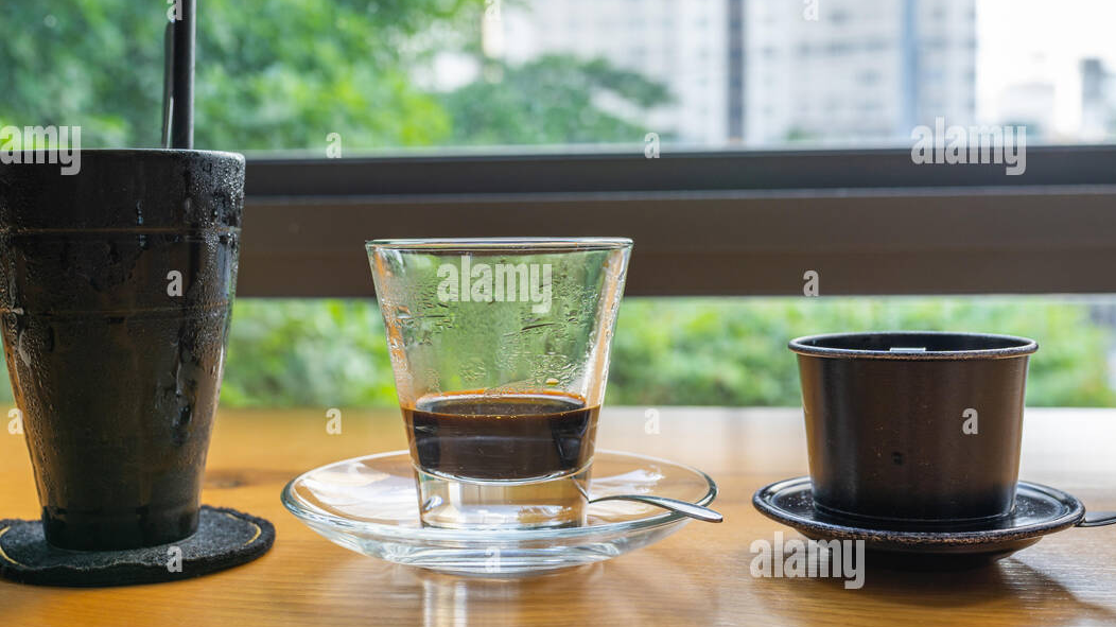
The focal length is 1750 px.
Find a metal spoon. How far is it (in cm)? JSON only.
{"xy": [667, 505], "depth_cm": 55.7}
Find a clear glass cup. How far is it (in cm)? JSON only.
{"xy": [502, 371], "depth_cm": 56.4}
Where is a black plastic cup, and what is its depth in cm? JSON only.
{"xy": [116, 330], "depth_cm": 55.0}
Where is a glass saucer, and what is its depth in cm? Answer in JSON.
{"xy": [402, 538], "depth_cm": 53.8}
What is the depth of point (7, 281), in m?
0.552
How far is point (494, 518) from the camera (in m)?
0.562
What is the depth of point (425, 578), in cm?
55.6
